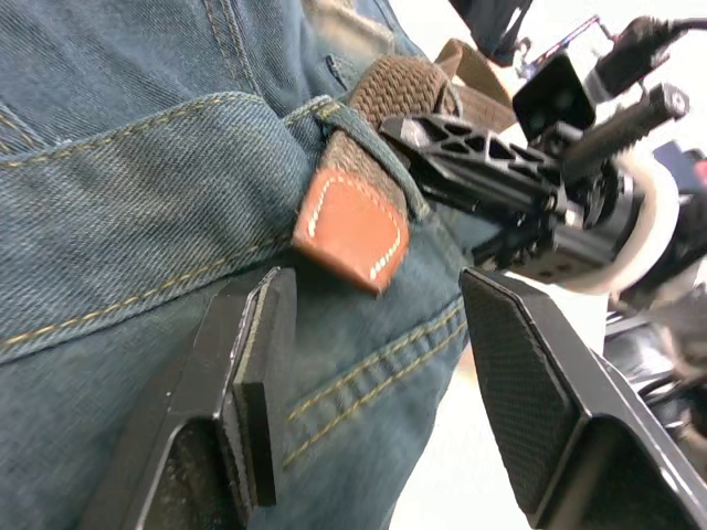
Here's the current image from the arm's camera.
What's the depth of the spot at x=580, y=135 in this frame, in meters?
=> 0.168 m
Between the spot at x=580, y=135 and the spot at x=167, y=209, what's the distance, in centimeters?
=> 15.4 cm
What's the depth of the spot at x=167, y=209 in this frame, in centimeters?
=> 9.8 cm
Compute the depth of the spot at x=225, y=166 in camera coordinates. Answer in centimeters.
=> 10.4 cm
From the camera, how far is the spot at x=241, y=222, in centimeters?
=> 10.6 cm
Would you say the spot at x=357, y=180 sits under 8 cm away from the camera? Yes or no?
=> No
